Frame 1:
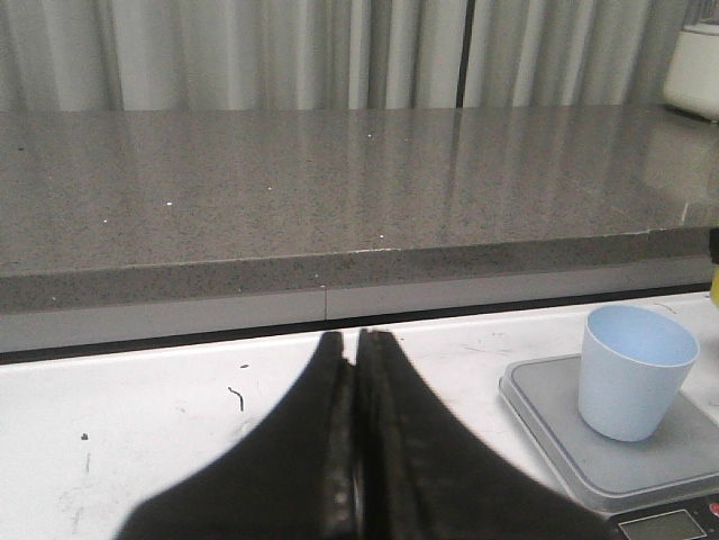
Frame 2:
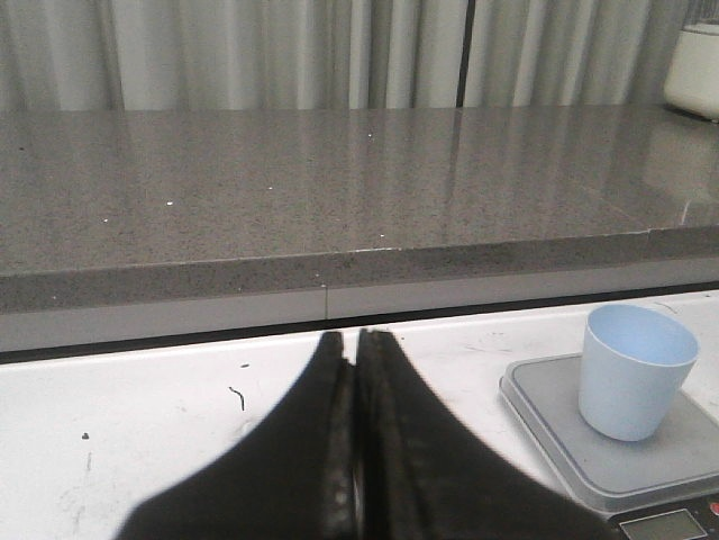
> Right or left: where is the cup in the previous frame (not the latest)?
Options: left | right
right
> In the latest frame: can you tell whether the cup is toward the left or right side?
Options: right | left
right
